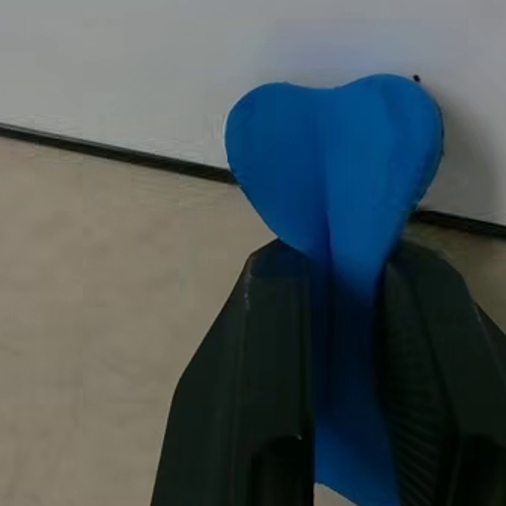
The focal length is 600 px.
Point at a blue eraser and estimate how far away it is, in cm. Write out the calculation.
Pixel: (335, 178)
Edge pixels: (334, 88), (334, 488)
Span in pixels = 488 - 88 = 400 px
Actual span: about 6.4 cm
Depth = focal length * actual span / span in pixels = 600 * 6.4 / 400 = 9.6 cm
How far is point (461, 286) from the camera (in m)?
0.077
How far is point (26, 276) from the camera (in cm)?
12.7
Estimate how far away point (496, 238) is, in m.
0.109
